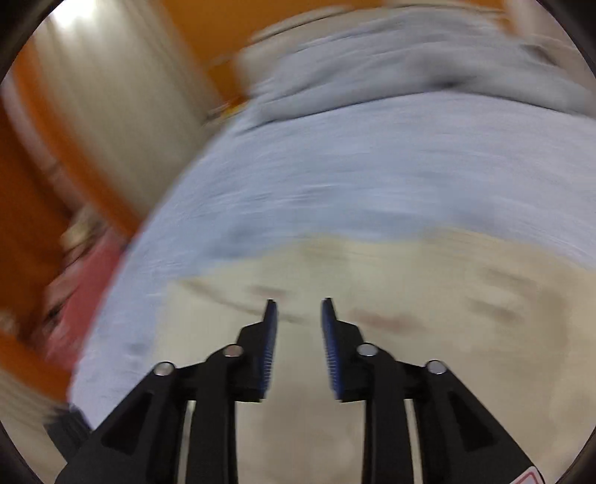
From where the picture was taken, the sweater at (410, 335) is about 0.14 m away.
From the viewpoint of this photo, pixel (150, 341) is 0.22 m away.
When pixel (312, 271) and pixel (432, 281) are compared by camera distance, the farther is pixel (312, 271).
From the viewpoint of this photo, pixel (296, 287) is 0.20 m away.
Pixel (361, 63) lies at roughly 0.48 m from the camera.
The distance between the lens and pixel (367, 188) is 0.26 m.
